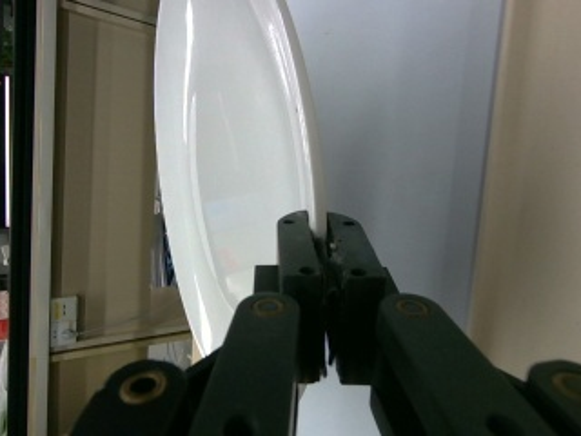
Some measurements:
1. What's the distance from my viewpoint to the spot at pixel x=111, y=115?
1350 mm
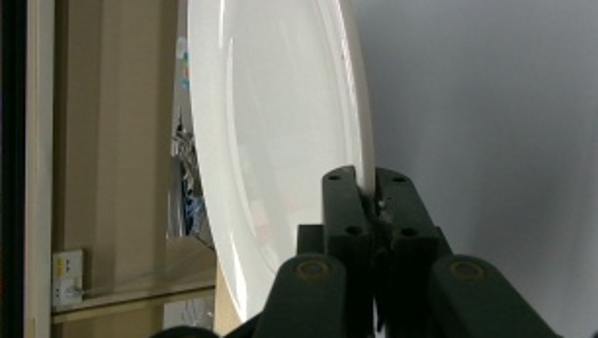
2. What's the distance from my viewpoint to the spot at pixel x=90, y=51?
1286 mm
